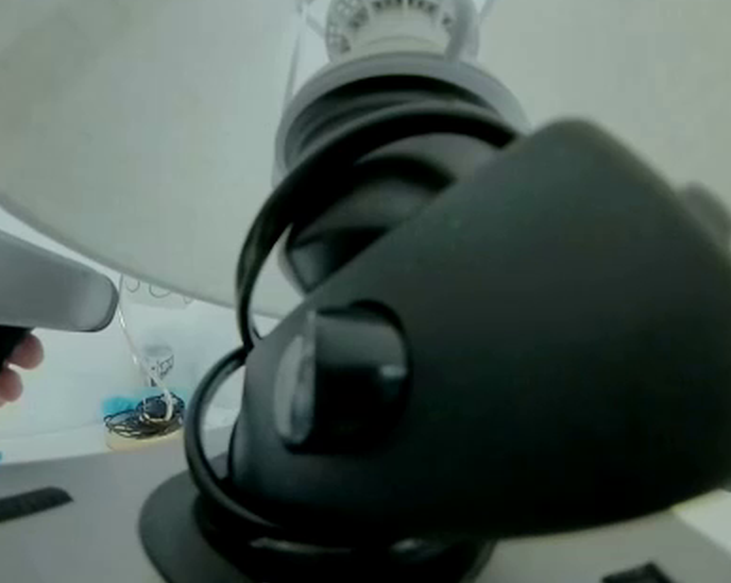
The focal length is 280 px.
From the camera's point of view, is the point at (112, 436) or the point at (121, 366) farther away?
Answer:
point at (121, 366)
